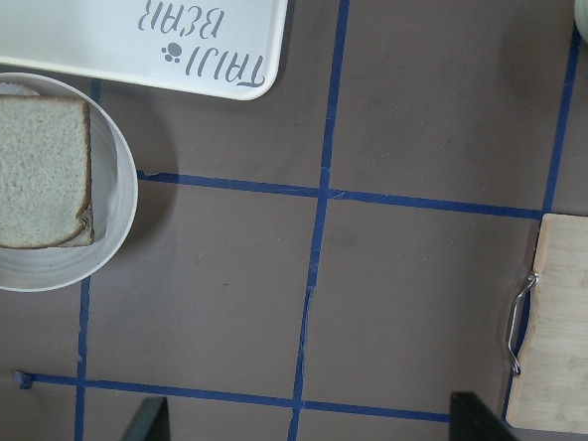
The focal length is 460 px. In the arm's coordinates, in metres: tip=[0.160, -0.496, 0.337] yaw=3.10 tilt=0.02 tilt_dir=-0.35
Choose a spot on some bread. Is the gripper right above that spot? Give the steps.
Bread: pixel (24, 148)
Going straight down, the gripper lands at: (289, 264)
Error right in the picture: about -0.247 m
Error up in the picture: about 0.123 m
Picture right, in the arm's axes = (cos(yaw), sin(yaw)) = (cos(3.10), sin(3.10)) = (-0.999, 0.042)
Picture up, in the arm's axes = (-sin(yaw), cos(yaw)) = (-0.042, -0.999)
Move = error right * picture right + error up * picture up = -0.247 * (-0.999, 0.042) + 0.123 * (-0.042, -0.999) = (0.242, -0.133) m
Goal = tip + move = (0.160, -0.496) + (0.242, -0.133) = (0.402, -0.629) m
Length of the move = sqrt(0.242^2 + (-0.133)^2) = 0.276 m
Lined up (within 0.02 m)? 0.276 >= 0.02, so no
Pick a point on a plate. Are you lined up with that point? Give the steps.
Plate: pixel (48, 268)
Going straight down, the gripper lands at: (289, 264)
Error right in the picture: about -0.255 m
Error up in the picture: about 0.002 m
Picture right, in the arm's axes = (cos(yaw), sin(yaw)) = (cos(3.10), sin(3.10)) = (-0.999, 0.042)
Picture up, in the arm's axes = (-sin(yaw), cos(yaw)) = (-0.042, -0.999)
Move = error right * picture right + error up * picture up = -0.255 * (-0.999, 0.042) + 0.002 * (-0.042, -0.999) = (0.255, -0.013) m
Goal = tip + move = (0.160, -0.496) + (0.255, -0.013) = (0.415, -0.509) m
Length of the move = sqrt(0.255^2 + (-0.013)^2) = 0.255 m
Lined up (within 0.02 m)? 0.255 >= 0.02, so no
